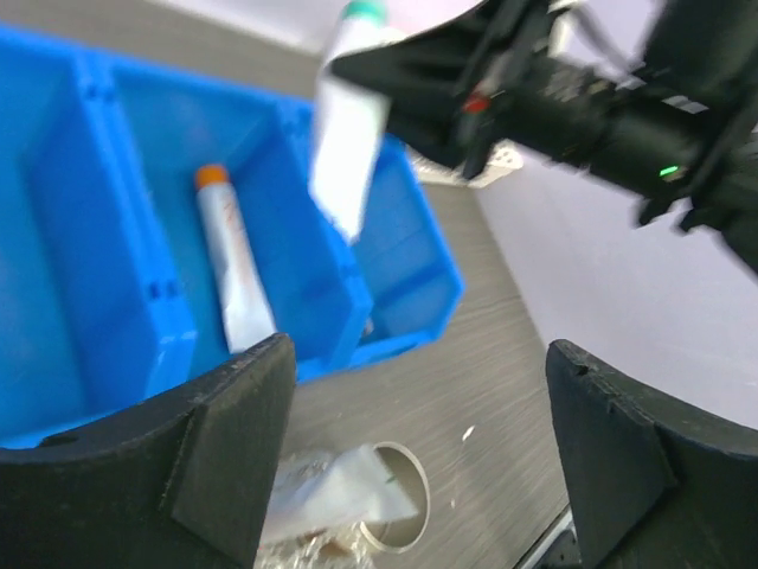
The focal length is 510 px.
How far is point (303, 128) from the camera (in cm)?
44.9
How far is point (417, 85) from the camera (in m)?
0.272
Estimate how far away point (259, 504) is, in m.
0.120
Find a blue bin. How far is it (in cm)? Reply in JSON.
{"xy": [59, 326], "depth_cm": 34.5}
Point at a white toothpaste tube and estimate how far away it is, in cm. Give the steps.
Pixel: (248, 320)
Endpoints: (211, 262), (250, 252)
Span in the image = √((250 − 211)² + (262 − 252)²) = 40 px
Actual span ≈ 3.3 cm
Distance from the camera = focal length × actual span / span in the image = 510 × 3.3 / 40 = 42.1 cm
